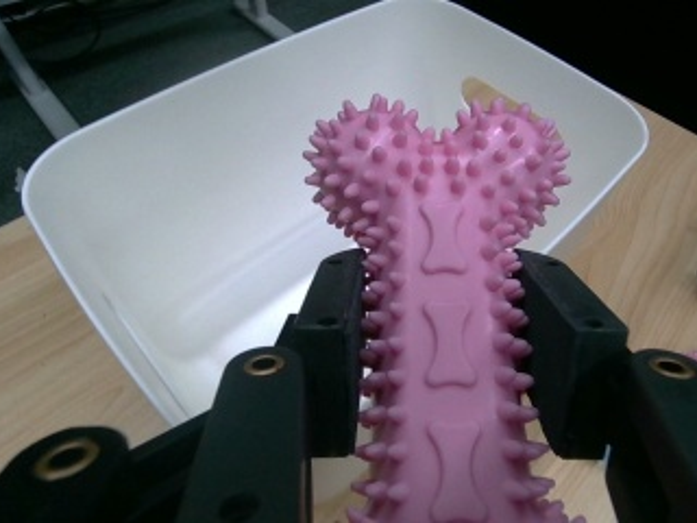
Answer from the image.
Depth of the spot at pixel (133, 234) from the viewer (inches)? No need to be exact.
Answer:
11 in
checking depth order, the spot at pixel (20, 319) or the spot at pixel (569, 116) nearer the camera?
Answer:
the spot at pixel (569, 116)
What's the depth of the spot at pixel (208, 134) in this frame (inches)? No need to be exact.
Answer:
10 in
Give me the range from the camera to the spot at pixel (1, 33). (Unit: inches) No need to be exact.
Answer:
51 in
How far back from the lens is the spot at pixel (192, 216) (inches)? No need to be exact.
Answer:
11 in
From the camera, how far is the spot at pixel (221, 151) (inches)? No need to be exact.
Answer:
11 in
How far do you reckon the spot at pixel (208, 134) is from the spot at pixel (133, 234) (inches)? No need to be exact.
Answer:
3 in
